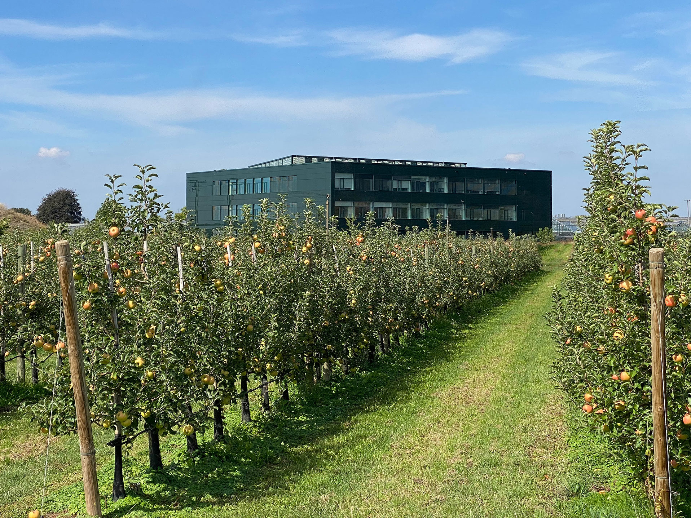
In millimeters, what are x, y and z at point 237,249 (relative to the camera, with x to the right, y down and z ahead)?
(-2016, -183, 11468)

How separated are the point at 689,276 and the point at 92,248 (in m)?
6.93

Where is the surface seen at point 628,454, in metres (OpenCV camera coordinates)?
(2.81, 1.94, 6.14)

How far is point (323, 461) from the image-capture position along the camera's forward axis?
27.5 feet

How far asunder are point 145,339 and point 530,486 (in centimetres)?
481

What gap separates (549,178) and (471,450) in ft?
237

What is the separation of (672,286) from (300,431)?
605 cm

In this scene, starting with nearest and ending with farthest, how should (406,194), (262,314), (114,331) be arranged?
(114,331)
(262,314)
(406,194)

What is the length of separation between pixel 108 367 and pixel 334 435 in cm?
397

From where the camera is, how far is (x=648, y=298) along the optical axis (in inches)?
230

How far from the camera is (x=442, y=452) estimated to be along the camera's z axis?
8.55 metres

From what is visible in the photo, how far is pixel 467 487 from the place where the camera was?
7251 mm

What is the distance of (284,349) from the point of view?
10.5 m

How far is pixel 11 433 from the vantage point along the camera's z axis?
10.3m

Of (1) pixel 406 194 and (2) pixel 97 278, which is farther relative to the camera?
(1) pixel 406 194

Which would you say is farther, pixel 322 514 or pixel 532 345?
pixel 532 345

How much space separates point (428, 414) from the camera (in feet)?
34.7

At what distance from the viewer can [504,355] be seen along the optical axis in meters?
15.5

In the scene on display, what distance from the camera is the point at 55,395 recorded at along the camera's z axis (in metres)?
7.01

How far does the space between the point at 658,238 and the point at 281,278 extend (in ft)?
20.6

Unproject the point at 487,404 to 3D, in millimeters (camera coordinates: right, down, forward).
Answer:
(2532, 2601, 11044)

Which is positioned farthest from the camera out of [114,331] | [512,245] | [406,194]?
[406,194]

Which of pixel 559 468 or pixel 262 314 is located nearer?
pixel 559 468
